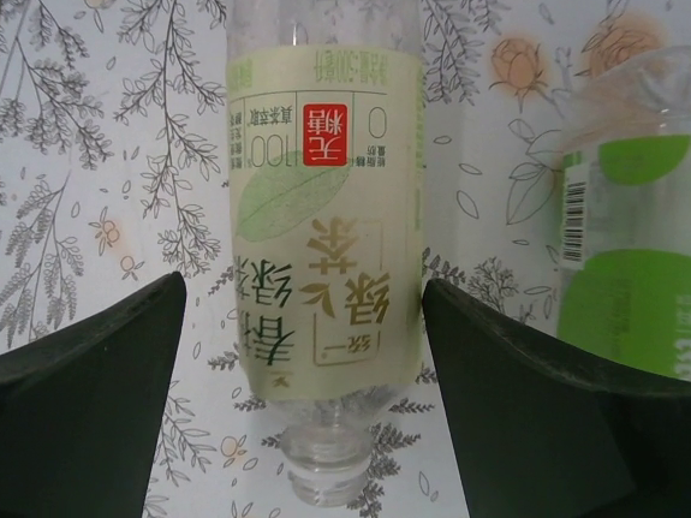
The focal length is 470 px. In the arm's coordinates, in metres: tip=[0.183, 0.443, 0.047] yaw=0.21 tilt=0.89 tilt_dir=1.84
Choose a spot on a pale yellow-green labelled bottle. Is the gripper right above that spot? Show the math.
Pale yellow-green labelled bottle: at (326, 230)
Going straight down, the gripper lands at: (303, 288)
Offset right in the picture: about 0.008 m
Offset up in the picture: about 0.019 m
Picture right, in the arm's axes = (cos(yaw), sin(yaw)) = (cos(0.21), sin(0.21)) = (0.978, 0.208)
Picture up, in the arm's axes = (-sin(yaw), cos(yaw)) = (-0.208, 0.978)
Move = offset right * picture right + offset up * picture up = 0.008 * (0.978, 0.208) + 0.019 * (-0.208, 0.978) = (0.004, 0.020) m
Goal = tip + move = (0.183, 0.443) + (0.004, 0.020) = (0.187, 0.463) m
Length of the move = sqrt(0.004^2 + 0.020^2) = 0.02040 m
Lined up (within 0.02 m)? 0.02040 >= 0.02, so no
